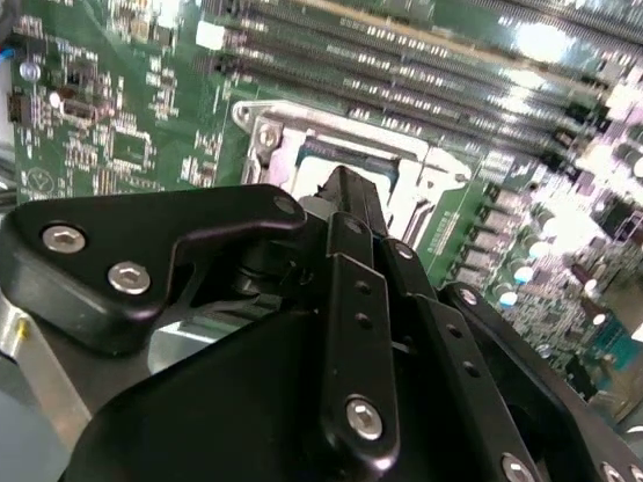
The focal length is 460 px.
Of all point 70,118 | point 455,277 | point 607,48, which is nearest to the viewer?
point 607,48

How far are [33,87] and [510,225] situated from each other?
21.4 centimetres

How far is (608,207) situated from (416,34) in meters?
0.12

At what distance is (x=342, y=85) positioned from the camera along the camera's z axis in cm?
17.6

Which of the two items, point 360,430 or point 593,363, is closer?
point 360,430

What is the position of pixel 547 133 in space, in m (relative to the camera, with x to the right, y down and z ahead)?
(0.090, -0.043, 0.182)

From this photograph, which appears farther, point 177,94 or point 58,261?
point 177,94

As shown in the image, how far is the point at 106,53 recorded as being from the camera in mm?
177

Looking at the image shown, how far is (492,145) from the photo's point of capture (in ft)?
0.61

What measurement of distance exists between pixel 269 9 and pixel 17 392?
14.1 centimetres

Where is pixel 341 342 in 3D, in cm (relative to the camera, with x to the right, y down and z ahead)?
(0.3, 1.6, 7.5)

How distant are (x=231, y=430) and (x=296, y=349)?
21 millimetres

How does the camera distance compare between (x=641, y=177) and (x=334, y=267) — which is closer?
(x=334, y=267)

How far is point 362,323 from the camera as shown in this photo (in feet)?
0.28

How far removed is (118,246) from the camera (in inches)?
2.98

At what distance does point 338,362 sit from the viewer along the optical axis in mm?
71

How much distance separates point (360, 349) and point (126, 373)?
0.121 feet

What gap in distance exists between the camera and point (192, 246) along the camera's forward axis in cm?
8.8

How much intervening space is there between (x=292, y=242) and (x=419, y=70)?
100 millimetres

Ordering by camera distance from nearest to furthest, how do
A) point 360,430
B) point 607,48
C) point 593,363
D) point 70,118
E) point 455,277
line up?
point 360,430 → point 607,48 → point 70,118 → point 455,277 → point 593,363

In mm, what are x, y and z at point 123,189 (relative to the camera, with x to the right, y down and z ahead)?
(-91, -24, 208)

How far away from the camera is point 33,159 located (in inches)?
7.98

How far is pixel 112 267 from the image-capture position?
2.82 inches
